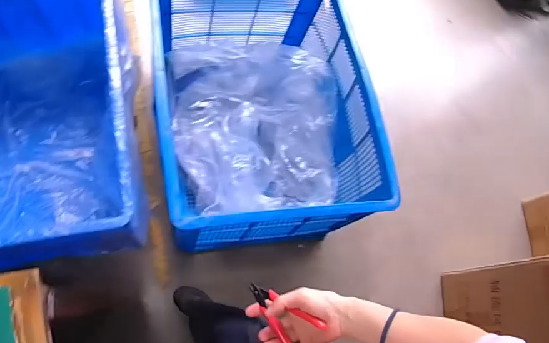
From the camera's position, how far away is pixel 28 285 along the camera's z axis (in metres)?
0.441

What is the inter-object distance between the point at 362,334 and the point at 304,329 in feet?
0.291

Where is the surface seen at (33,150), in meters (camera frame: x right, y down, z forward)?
(-0.638, -0.084, 0.896)

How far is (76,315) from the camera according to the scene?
1.012 metres

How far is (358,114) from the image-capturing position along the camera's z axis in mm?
1088

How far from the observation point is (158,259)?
3.918ft

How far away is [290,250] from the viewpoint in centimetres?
129.5

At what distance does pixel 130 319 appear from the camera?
43.27 inches

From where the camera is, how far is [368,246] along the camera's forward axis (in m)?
1.377

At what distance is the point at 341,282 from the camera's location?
132.4 cm

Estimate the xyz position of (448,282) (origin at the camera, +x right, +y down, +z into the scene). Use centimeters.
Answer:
(69.5, 37.9, 134.2)

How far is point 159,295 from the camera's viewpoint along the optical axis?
116.8 cm

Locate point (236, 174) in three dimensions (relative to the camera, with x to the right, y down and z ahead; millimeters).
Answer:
(-110, 9, 1126)
